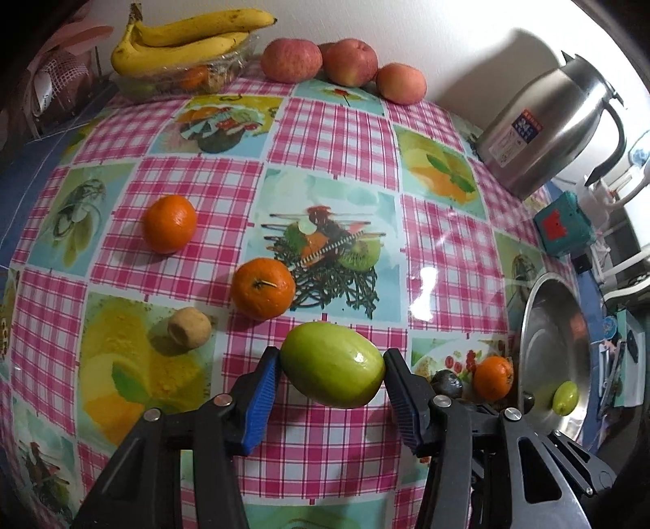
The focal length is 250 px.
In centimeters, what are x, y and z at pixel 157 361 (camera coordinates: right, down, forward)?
(-10.9, 4.8, 12.7)

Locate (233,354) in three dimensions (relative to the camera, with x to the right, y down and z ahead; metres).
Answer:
(-0.059, 0.042, 0.142)

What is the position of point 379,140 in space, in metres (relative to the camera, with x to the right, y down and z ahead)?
(0.054, -0.155, 0.231)

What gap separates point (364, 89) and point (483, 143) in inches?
7.69

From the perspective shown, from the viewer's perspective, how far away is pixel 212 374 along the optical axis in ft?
0.443

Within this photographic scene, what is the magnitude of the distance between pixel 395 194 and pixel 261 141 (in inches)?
5.25

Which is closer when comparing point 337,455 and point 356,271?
point 337,455

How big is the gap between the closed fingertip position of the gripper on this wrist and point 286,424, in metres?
0.057

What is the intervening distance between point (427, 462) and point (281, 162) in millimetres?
270

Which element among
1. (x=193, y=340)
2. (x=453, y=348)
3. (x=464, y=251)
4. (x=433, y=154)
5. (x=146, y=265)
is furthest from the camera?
(x=433, y=154)

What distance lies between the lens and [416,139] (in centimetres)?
25.2

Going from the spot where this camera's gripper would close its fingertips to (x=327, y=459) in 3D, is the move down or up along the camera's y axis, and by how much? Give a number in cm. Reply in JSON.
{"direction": "down", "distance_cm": 7.6}

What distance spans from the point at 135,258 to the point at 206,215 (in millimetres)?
64

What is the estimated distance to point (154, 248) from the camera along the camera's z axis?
5.17 inches

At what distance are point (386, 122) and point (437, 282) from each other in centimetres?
20.4

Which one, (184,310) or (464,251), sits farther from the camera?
(464,251)

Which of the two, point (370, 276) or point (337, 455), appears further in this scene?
point (370, 276)

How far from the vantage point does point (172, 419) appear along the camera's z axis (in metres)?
0.067

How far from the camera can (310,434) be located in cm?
13.7

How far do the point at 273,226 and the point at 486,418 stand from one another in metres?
0.170

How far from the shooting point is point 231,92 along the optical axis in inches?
8.53

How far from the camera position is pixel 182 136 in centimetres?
17.8

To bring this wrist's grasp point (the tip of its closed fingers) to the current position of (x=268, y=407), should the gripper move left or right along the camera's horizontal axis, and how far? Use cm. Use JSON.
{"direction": "left", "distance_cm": 2.4}

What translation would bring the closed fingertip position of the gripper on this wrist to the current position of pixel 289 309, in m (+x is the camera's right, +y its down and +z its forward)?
(-0.025, -0.020, 0.029)

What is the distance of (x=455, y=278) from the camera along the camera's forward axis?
0.200m

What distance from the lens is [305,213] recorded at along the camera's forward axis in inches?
7.23

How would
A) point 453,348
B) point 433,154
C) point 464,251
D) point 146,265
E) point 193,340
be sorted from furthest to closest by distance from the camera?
point 433,154 > point 464,251 > point 453,348 > point 146,265 > point 193,340
